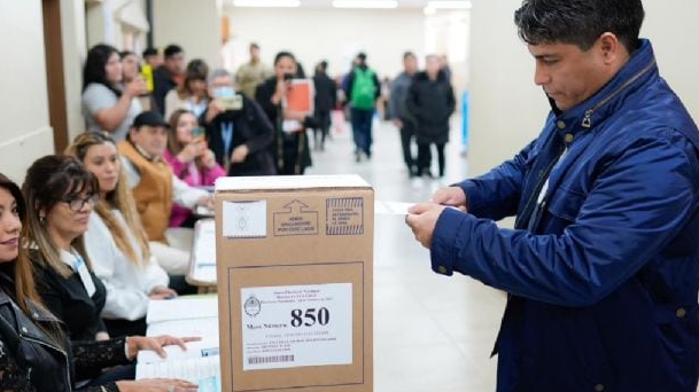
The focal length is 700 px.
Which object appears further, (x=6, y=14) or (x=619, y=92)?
(x=6, y=14)

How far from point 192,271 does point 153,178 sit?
0.95 metres

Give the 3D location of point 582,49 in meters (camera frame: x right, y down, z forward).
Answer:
(0.41, -0.26, 1.22)

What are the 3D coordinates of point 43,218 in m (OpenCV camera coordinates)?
(-0.92, 0.07, 2.12)

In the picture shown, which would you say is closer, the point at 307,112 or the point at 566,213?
the point at 566,213

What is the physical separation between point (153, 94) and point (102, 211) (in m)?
4.34

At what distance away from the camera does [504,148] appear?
4.18m

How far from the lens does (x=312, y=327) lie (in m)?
1.25

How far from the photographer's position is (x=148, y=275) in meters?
2.69

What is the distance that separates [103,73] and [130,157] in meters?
1.26

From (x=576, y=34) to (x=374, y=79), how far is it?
31.5 ft

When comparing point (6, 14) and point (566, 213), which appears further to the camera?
point (6, 14)

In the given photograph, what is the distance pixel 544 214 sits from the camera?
131 cm

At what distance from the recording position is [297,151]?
246 inches

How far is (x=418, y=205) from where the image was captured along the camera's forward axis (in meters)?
1.30

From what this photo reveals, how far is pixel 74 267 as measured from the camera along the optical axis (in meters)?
2.12

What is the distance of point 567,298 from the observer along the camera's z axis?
3.74ft

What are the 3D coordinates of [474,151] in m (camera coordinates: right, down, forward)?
(0.85, -0.30, 4.72)

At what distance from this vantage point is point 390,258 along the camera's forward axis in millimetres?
5187

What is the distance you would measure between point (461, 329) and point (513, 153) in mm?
1040

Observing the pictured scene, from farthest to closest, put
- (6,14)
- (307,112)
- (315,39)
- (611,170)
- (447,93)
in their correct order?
(315,39)
(447,93)
(307,112)
(6,14)
(611,170)

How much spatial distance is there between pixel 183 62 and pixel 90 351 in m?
5.47

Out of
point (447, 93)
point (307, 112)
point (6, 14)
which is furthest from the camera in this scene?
point (447, 93)
